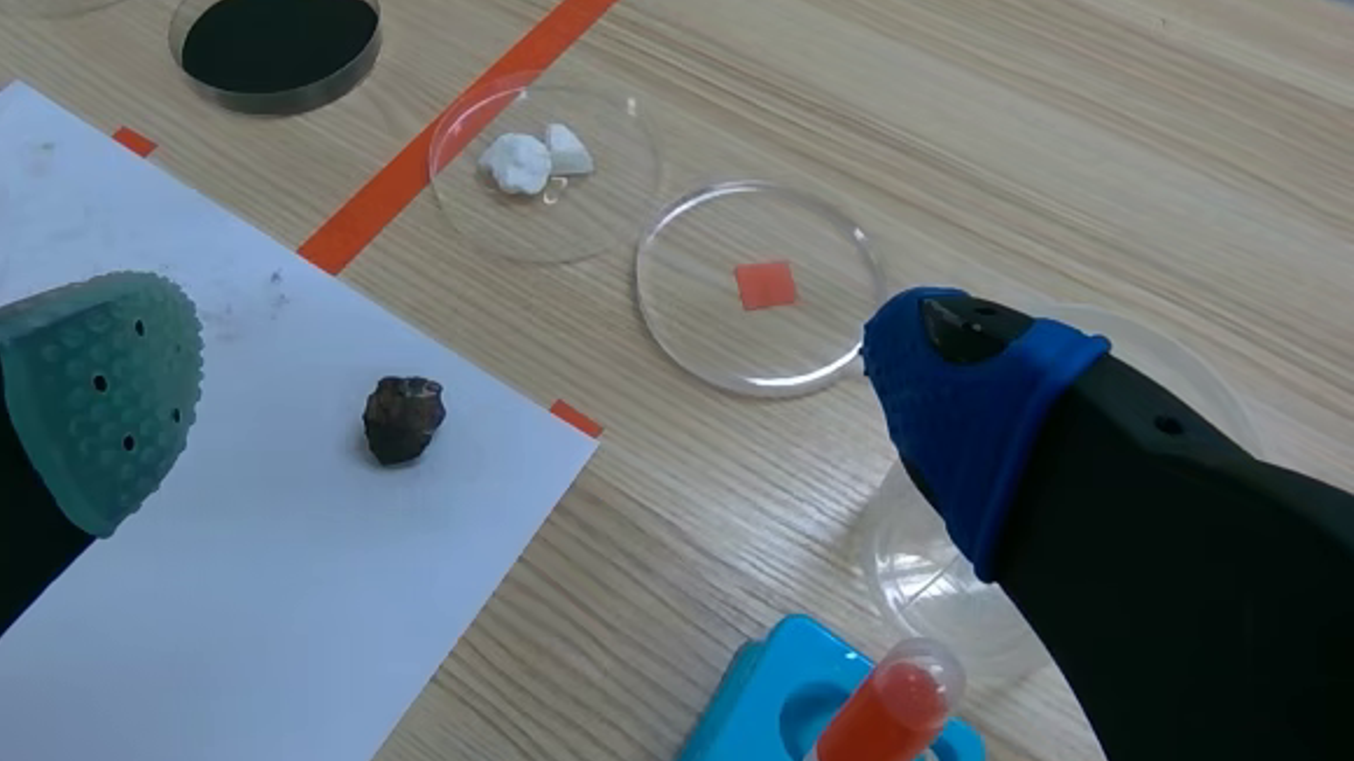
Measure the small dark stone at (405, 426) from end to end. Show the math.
True size ~ 2.6 cm
Edge pixels: (405, 379), (405, 461)
Apparent size = 461 - 379 = 82 px
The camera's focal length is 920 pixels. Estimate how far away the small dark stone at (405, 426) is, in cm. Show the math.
Distance = focal length * true size / apparent size = 920 * 2.6 / 82 = 29.2 cm
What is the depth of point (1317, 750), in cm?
6.3
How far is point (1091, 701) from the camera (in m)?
0.086
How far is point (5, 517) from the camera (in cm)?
8.4
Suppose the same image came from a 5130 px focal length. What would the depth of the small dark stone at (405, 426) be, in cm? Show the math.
Distance = focal length * true size / apparent size = 5130 * 2.6 / 82 = 162.7 cm
